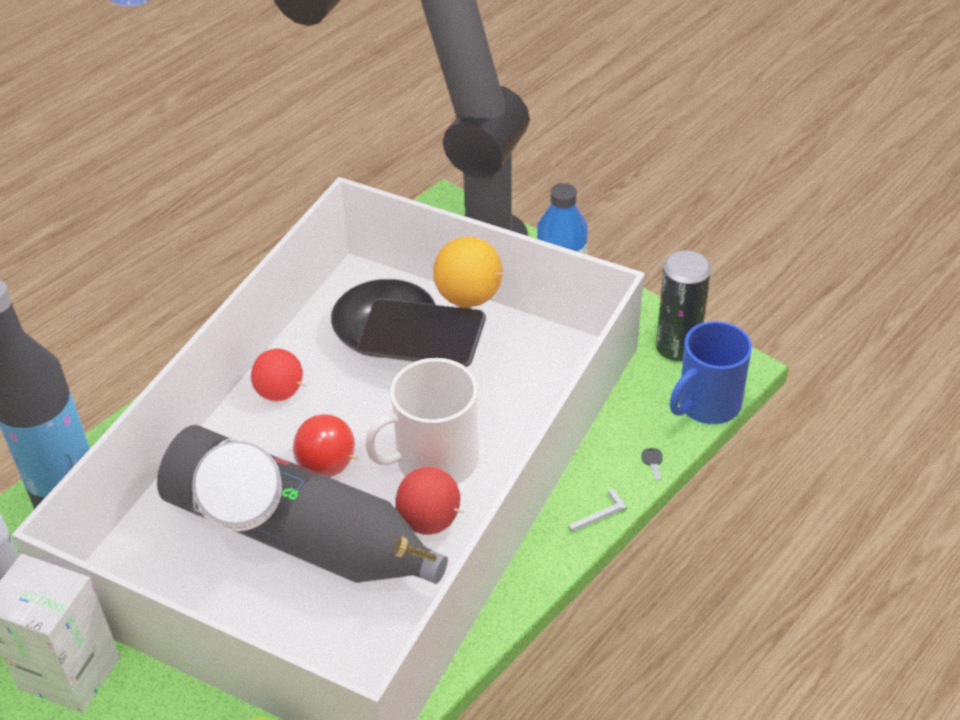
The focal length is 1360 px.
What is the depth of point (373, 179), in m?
2.877
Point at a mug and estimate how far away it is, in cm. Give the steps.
Pixel: (709, 383)
Edges: (700, 422), (726, 323)
Size in pixels = √((726 − 700)² + (422 − 323)²) = 102 px
Real size ≈ 11.5 cm
Depth = focal length × real size / size in pixels = 1360 × 11.5 / 102 = 153.3 cm
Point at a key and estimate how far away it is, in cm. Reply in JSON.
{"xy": [652, 460], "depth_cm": 149.3}
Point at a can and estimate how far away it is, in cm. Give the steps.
Pixel: (237, 485)
Edges: (217, 446), (257, 525)
Size in pixels = √((257 − 217)² + (525 − 446)²) = 89 px
Real size ≈ 8.7 cm
Depth = focal length × real size / size in pixels = 1360 × 8.7 / 89 = 132.9 cm
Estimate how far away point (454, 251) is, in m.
1.502
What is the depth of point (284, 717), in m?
1.282
